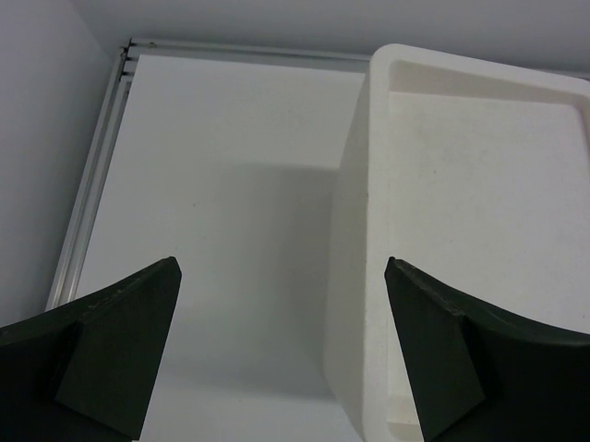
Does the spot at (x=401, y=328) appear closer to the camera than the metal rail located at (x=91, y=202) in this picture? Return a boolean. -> True
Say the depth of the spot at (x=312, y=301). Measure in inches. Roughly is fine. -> Close to 19 in.
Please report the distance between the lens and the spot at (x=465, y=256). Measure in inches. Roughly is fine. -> Looks like 10 in.
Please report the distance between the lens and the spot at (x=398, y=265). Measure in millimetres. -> That's 135 mm.
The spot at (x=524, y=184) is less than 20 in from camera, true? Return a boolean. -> True
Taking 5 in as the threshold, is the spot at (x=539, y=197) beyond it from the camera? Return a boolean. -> True
